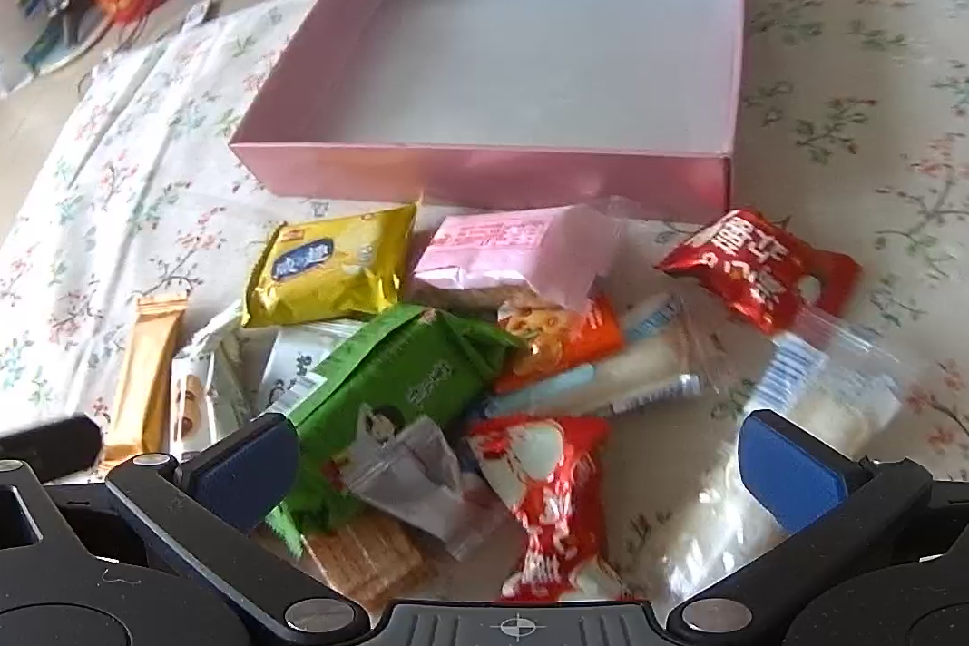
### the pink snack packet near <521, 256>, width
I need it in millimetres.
35 mm.

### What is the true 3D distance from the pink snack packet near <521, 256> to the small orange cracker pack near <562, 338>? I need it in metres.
0.034 m.

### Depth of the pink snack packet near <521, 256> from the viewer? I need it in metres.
0.241 m.

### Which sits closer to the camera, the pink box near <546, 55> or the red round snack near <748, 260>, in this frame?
The red round snack.

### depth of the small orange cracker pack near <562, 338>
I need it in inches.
9.7 in.

